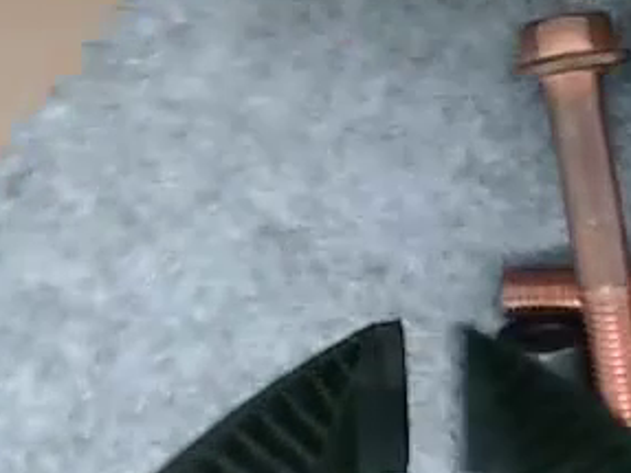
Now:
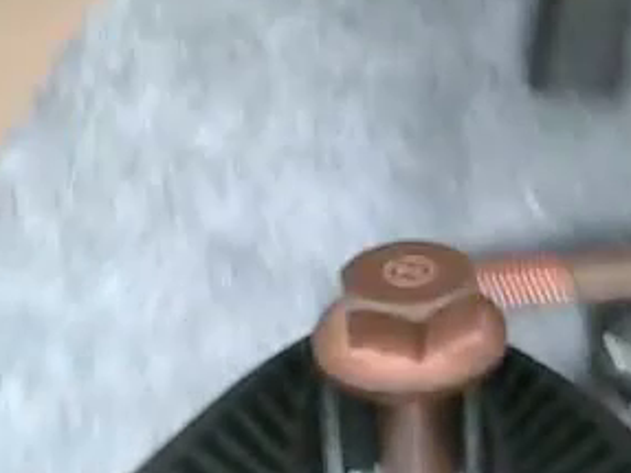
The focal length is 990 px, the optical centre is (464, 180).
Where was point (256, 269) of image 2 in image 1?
[305, 258]
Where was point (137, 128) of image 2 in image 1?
[192, 91]
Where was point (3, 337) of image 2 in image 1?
[19, 315]
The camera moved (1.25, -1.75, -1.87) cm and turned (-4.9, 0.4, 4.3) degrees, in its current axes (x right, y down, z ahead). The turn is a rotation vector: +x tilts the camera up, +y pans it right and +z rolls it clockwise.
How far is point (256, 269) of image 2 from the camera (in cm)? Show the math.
Same point in image 1: (305, 258)
Lens distortion: small
With the camera's turn undone = (305, 258) rotated by (4.9, -0.4, -4.3) degrees = (302, 185)
Shift in y = 185 - 269 = -84 px
Pixels from centre = 185 - 180 = 5 px
Depth = (focal length × move down - pixels from centre × move ahead) / shift = (990 × (-1.75) - 5 × (-1.87)) / (-84) = (-1732.5 - (-9.35)) / (-84) = -1723.15 / (-84) = 20.5 cm
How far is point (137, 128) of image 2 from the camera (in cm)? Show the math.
Same point in image 1: (192, 91)
Lens distortion: small
With the camera's turn undone = (192, 91) rotated by (4.9, -0.4, -4.3) degrees = (172, 26)
Shift in y = 26 - 128 = -102 px
Pixels from centre = 26 - 180 = -154 px
Depth = (focal length × move down - pixels from centre × move ahead) / shift = (990 × (-1.75) - (-154) × (-1.87)) / (-102) = (-1732.5 - 287.98) / (-102) = -2020.48 / (-102) = 19.8 cm
